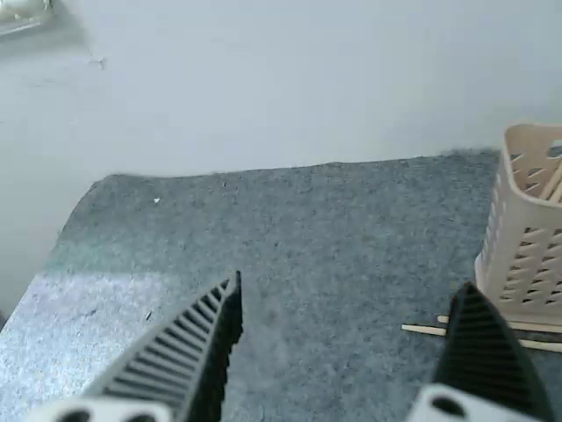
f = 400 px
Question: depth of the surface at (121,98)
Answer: 51.5 centimetres

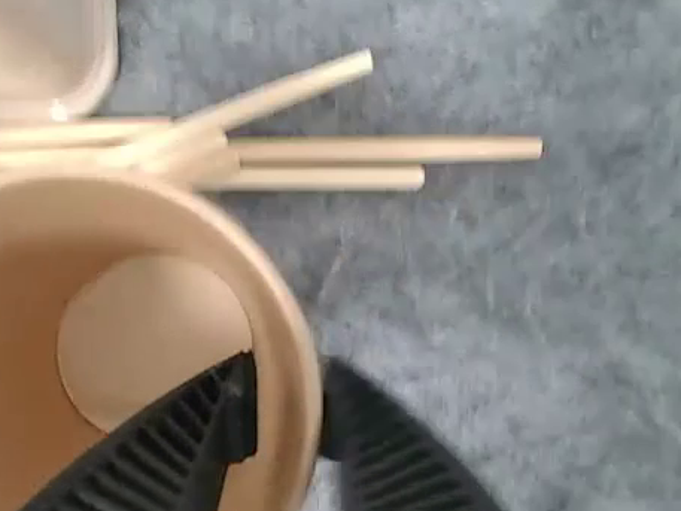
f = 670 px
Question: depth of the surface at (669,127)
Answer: 18.4 centimetres

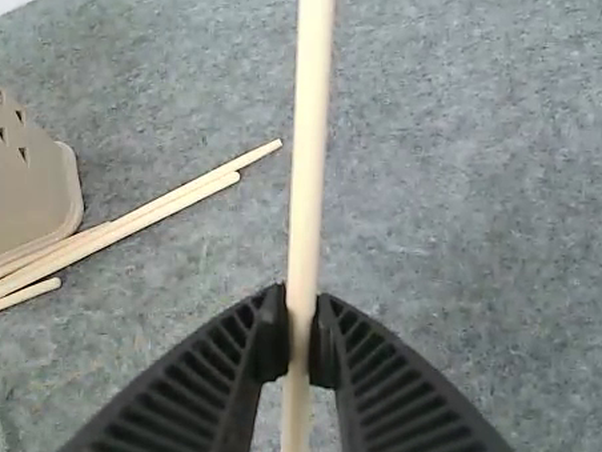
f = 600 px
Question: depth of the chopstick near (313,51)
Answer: 10.7 centimetres

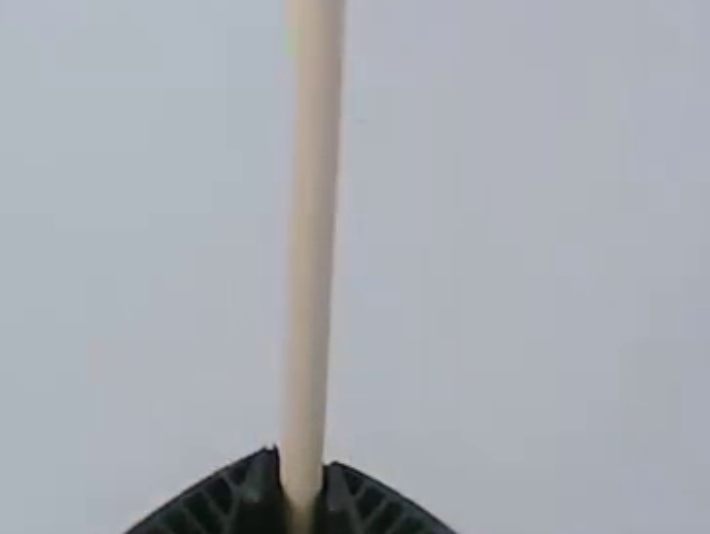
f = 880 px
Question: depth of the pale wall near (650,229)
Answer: 27.9 centimetres

